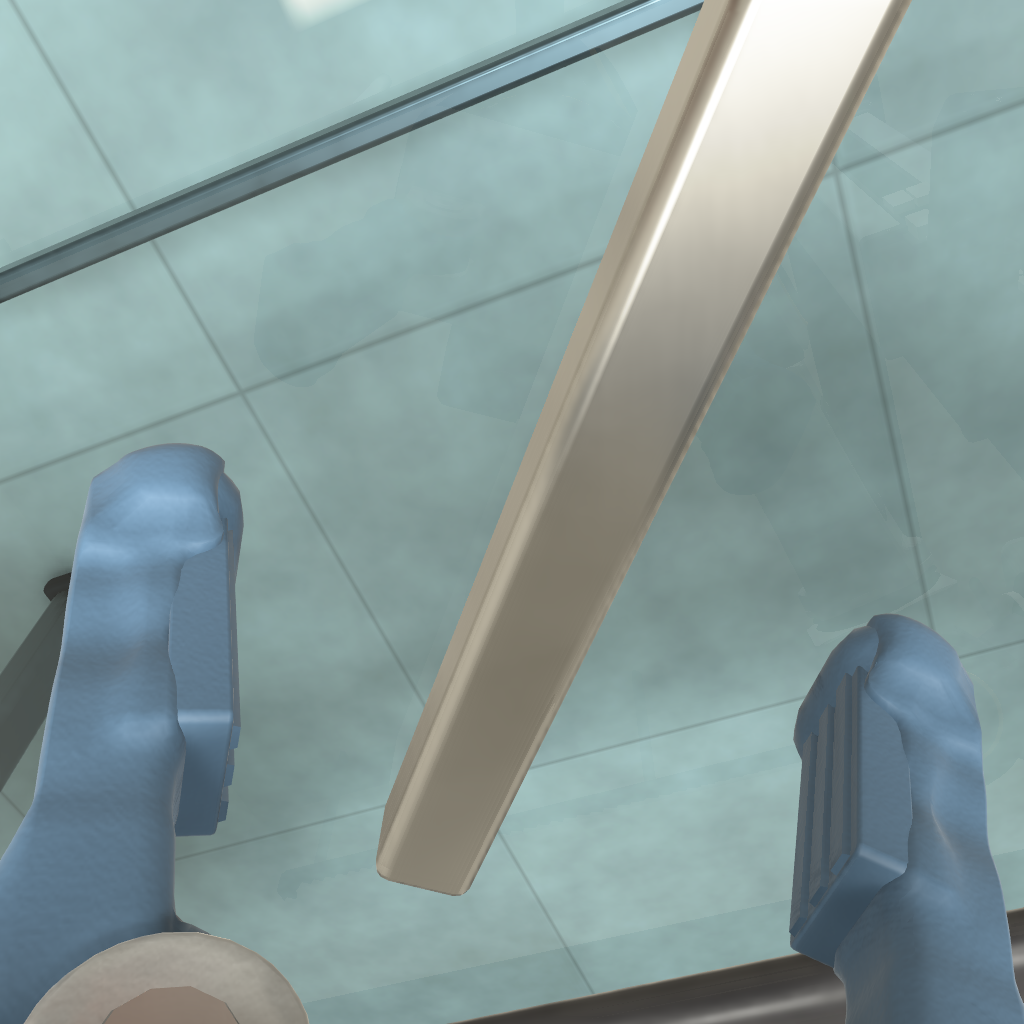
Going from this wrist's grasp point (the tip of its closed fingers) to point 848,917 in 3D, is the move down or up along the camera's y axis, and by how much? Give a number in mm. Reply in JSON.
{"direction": "down", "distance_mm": 28}

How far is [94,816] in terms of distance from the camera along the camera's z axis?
7.3 cm

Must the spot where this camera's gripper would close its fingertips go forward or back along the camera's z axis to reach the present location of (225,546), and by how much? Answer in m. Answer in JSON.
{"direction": "back", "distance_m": 0.021}

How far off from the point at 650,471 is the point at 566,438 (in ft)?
0.04

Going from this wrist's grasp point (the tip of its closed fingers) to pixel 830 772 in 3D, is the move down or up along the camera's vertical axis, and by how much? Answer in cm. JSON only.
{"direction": "down", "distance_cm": 1.8}

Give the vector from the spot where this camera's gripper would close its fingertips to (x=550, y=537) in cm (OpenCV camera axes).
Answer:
(0.2, -0.8, 1.0)

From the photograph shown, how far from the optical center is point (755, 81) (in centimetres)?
10.2

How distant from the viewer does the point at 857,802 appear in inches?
3.74

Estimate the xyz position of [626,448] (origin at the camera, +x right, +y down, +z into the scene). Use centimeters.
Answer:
(1.5, -0.8, 12.5)

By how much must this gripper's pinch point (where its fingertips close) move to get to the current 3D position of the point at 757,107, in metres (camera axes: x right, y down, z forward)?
(0.023, -0.054, -0.019)

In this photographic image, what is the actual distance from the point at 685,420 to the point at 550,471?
1.9cm

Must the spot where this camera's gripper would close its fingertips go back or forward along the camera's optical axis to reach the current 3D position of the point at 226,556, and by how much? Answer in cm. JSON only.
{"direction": "back", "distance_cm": 2.2}

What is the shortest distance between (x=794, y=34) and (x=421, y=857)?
13.6 centimetres

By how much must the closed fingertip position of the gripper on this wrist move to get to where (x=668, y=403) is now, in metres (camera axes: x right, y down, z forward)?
(0.016, -0.025, -0.001)

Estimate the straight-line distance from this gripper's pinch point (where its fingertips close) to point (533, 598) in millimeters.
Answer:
16

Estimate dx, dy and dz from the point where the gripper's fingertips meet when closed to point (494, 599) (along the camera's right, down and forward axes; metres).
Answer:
(-0.006, 0.001, 0.017)

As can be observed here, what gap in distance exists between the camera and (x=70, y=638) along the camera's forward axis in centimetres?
8.8

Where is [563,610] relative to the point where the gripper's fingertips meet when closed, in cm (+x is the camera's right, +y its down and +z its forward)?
(0.4, 0.3, 1.7)

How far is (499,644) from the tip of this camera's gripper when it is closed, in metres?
0.02

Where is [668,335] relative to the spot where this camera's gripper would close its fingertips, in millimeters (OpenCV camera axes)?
(16, -32, -5)
